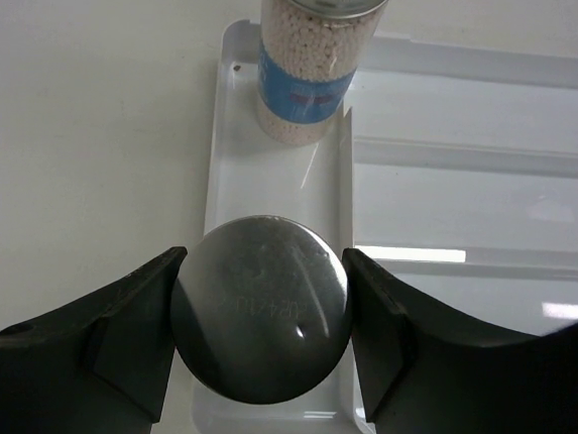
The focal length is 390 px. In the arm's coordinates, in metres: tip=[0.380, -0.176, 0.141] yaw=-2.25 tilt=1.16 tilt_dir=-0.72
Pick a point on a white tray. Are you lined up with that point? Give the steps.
White tray: at (466, 168)
Where the gripper would land, going straight down: (264, 257)
Offset right in the picture ≈ 0.166 m
Offset up in the picture ≈ 0.094 m
Picture right, in the arm's axes = (cos(yaw), sin(yaw)) = (cos(-2.25), sin(-2.25)) = (-0.628, -0.778)
Picture up, in the arm's axes = (-sin(yaw), cos(yaw)) = (0.778, -0.628)
Move = offset right · picture right + offset up · picture up = 0.166 · (-0.628, -0.778) + 0.094 · (0.778, -0.628) = (-0.031, -0.188) m
Target = tip + move = (0.380, -0.176) + (-0.031, -0.188) = (0.349, -0.364) m
Distance to move = √((-0.031)² + (-0.188)²) = 0.191 m
Lined up (within 0.02 m)? 0.191 ≥ 0.02, so no
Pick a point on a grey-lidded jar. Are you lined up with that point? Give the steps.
Grey-lidded jar: at (261, 300)
Where the gripper would land, going straight down: (264, 257)
Offset right in the picture ≈ -0.003 m
Offset up in the picture ≈ -0.018 m
Picture right, in the arm's axes = (cos(yaw), sin(yaw)) = (cos(-2.25), sin(-2.25)) = (-0.628, -0.778)
Picture up, in the arm's axes = (-sin(yaw), cos(yaw)) = (0.778, -0.628)
Move = offset right · picture right + offset up · picture up = -0.003 · (-0.628, -0.778) + (-0.018) · (0.778, -0.628) = (-0.012, 0.014) m
Target = tip + move = (0.380, -0.176) + (-0.012, 0.014) = (0.368, -0.162) m
Distance to move = √((-0.012)² + 0.014²) = 0.018 m
Lined up (within 0.02 m)? 0.018 < 0.02, so yes
